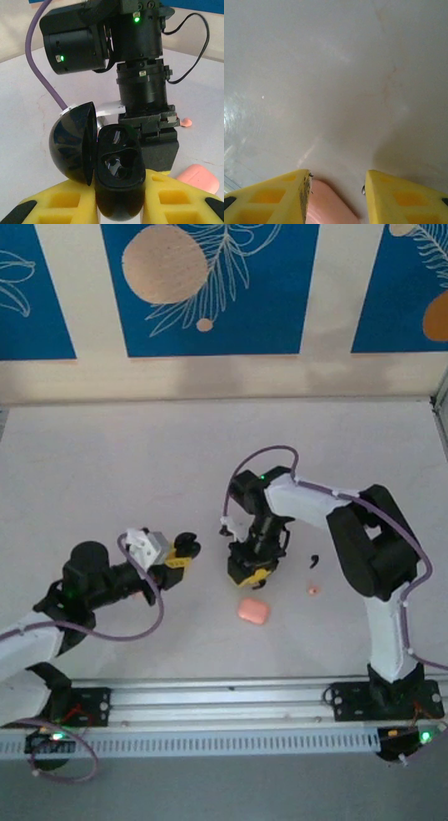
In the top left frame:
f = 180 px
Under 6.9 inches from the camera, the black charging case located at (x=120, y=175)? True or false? true
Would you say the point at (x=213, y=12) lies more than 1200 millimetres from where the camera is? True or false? false
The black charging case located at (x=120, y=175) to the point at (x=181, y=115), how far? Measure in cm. 33.0 centimetres
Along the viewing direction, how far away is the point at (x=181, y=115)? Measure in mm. 369 millimetres
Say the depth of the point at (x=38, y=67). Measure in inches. 20.5 inches
